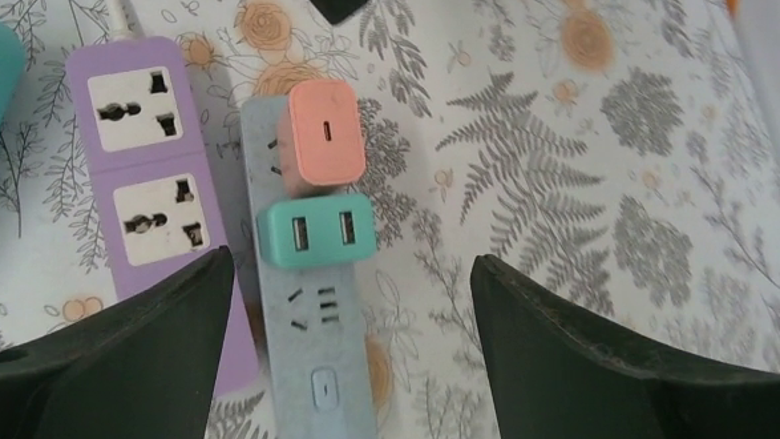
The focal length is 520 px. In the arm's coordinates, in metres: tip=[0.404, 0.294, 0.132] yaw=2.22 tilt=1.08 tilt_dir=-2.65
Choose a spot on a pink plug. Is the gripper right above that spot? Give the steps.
Pink plug: pixel (322, 133)
Spot straight below the gripper: (315, 272)
Gap right in the image: about 0.001 m
Gap up in the image: about 0.054 m
Image right, in the arm's axes = (cos(yaw), sin(yaw)) = (cos(2.22), sin(2.22)) = (-0.605, 0.797)
Image up, in the arm's axes = (-sin(yaw), cos(yaw)) = (-0.797, -0.605)
Move = gap right * image right + gap up * image up = 0.001 * (-0.605, 0.797) + 0.054 * (-0.797, -0.605) = (-0.044, -0.032) m
Goal = tip + move = (0.404, 0.294) + (-0.044, -0.032) = (0.360, 0.262) m
Distance to move = sqrt((-0.044)^2 + (-0.032)^2) = 0.054 m
Lined up (within 0.02 m)? 0.054 >= 0.02, so no
